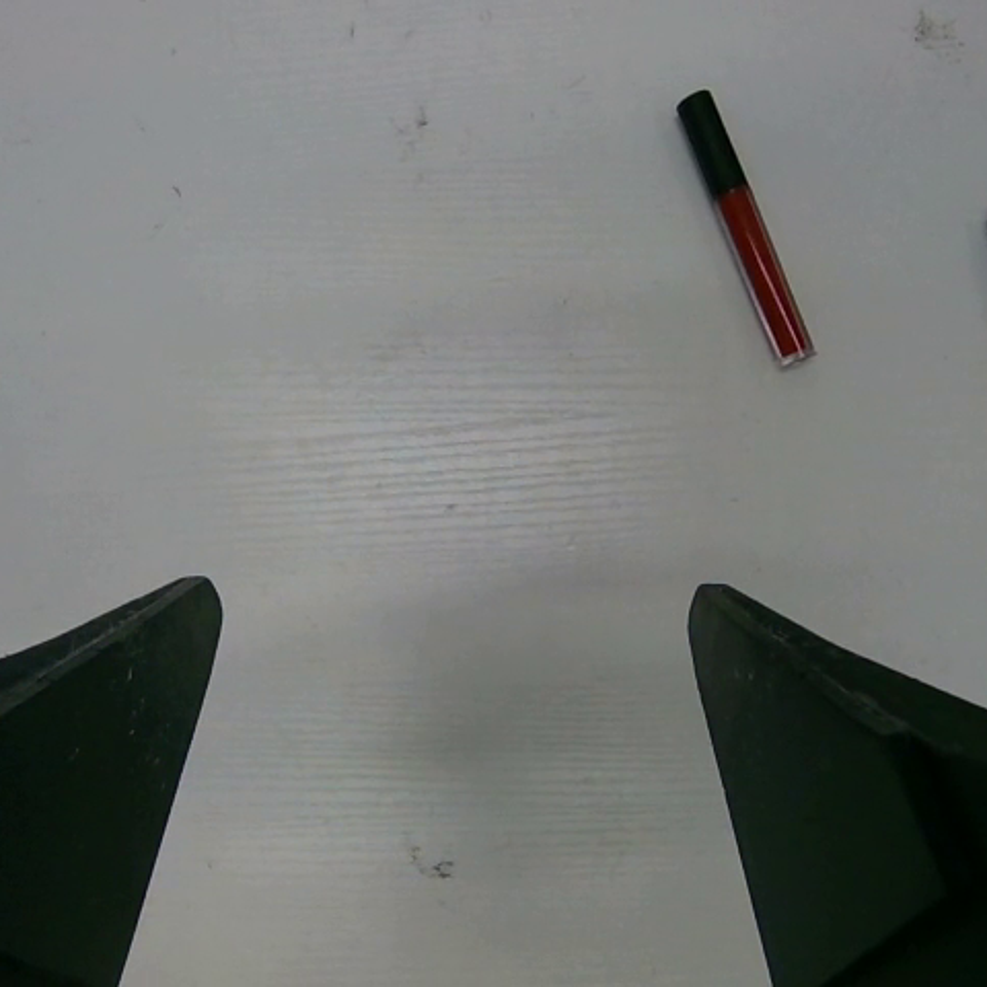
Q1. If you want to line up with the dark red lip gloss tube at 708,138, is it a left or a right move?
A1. right

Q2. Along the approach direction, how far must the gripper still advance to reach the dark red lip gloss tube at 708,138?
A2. 19.9 centimeters

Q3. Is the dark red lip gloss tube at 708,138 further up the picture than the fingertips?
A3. yes

